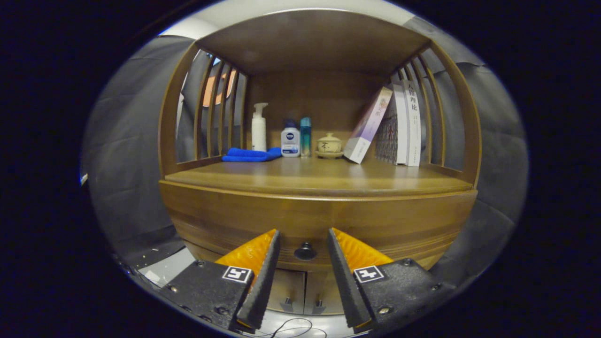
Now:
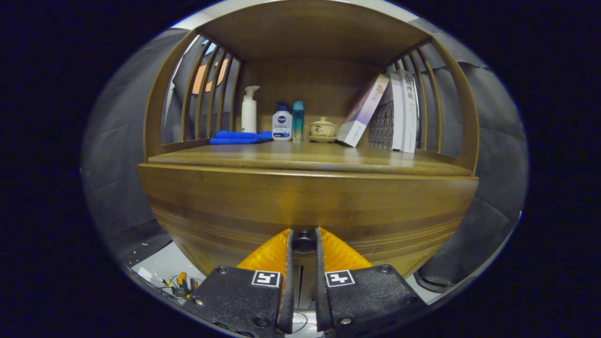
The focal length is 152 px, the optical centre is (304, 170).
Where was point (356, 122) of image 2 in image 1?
[361, 139]
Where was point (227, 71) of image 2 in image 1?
[234, 84]
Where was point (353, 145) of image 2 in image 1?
[358, 162]
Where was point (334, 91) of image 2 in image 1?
[340, 105]
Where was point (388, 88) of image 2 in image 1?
[391, 101]
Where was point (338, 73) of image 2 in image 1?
[343, 86]
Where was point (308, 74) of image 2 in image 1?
[314, 88]
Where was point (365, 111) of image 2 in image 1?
[370, 126]
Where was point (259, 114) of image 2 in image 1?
[269, 131]
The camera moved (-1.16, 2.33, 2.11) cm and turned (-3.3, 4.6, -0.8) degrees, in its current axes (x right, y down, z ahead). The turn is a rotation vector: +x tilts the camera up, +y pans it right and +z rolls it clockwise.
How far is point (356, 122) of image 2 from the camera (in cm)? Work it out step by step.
Same point in image 1: (361, 139)
Lens distortion: too large to triangulate
Depth by eye ~ 32.2 cm
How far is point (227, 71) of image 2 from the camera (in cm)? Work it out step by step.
Same point in image 1: (234, 84)
Lens distortion: too large to triangulate
Depth by eye ~ 36.4 cm
